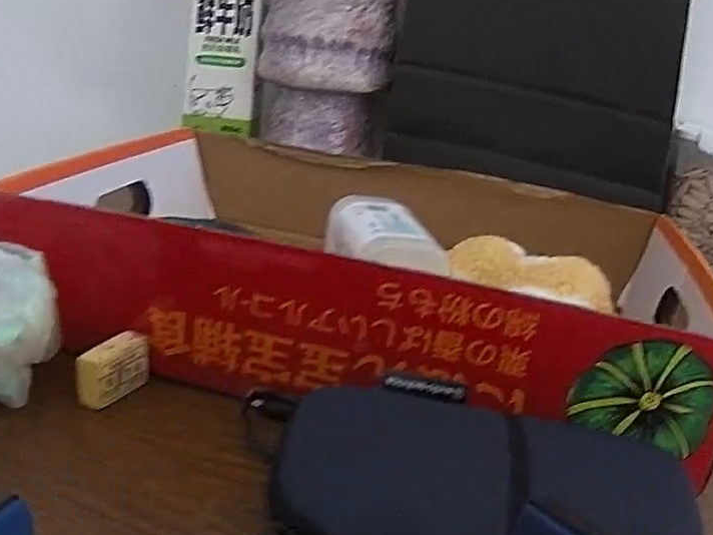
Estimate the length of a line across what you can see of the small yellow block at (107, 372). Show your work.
Actual size ≈ 3.5 cm
Edge pixels: (75, 390), (149, 351)
Size in the image = √((149 − 75)² + (390 − 351)²) = 84 px
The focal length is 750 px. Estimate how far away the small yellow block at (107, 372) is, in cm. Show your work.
Distance from the camera = focal length × actual size / size in the image = 750 × 3.5 / 84 = 31.2 cm
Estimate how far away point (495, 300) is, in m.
0.256
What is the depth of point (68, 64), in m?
0.913
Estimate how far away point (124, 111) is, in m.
0.903
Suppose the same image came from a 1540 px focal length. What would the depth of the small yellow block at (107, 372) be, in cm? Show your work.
Distance from the camera = focal length × actual size / size in the image = 1540 × 3.5 / 84 = 64.2 cm
